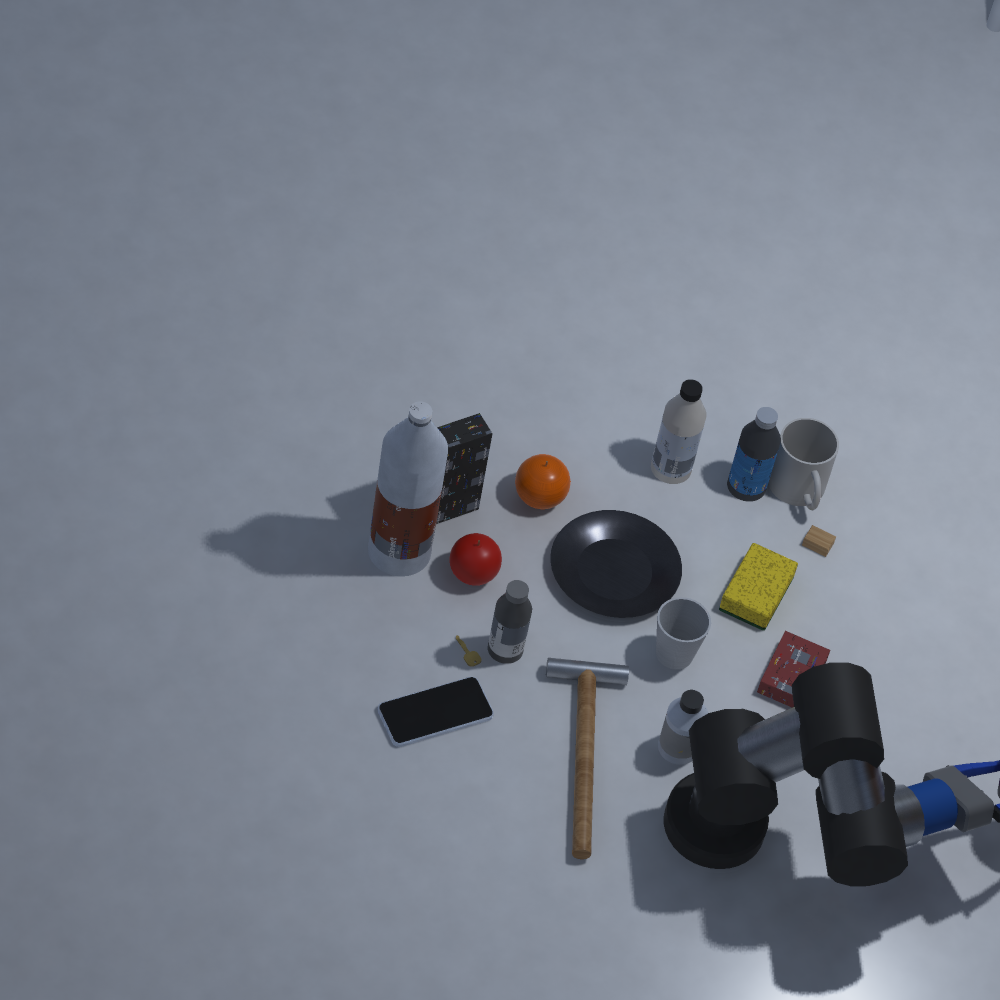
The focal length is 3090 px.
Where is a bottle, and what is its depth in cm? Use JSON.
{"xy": [510, 623], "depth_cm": 411.2}
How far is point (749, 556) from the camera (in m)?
4.301
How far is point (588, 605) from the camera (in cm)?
424.1
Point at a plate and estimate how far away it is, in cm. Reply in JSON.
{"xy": [616, 563], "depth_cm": 430.6}
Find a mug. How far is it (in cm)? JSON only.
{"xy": [804, 462], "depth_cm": 433.4}
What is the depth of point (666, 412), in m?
4.317
